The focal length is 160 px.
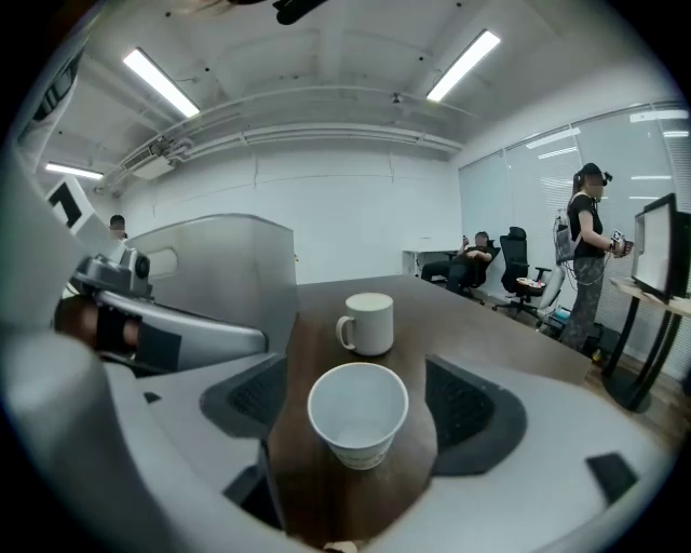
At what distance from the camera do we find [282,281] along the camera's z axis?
311mm

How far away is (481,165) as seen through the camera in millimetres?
2050

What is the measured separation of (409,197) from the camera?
2.812 metres

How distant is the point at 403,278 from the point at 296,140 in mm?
3169

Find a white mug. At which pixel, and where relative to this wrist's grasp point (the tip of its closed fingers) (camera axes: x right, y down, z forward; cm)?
(367, 322), offset (3.0, 2.0, 14.8)

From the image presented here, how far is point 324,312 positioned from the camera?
0.467 metres

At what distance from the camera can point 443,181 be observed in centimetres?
280.1

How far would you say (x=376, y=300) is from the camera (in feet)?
0.952

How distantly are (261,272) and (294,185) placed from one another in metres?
2.930

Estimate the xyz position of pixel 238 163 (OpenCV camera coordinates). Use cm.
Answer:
(-208.6, -204.9, 224.0)

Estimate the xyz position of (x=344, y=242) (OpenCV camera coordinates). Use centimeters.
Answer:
(-14.4, -60.2, 283.3)

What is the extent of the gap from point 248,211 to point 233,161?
41.60 inches

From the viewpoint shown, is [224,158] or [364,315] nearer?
[364,315]

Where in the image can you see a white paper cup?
(356, 414)

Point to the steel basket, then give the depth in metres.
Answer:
(217, 269), 0.150 metres

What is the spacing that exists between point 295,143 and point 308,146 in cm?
25.2

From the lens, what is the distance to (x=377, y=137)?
220.3 cm

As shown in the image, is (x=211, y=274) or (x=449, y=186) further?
(x=449, y=186)

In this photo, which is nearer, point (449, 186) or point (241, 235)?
point (241, 235)

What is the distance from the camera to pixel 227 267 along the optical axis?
15.8 centimetres
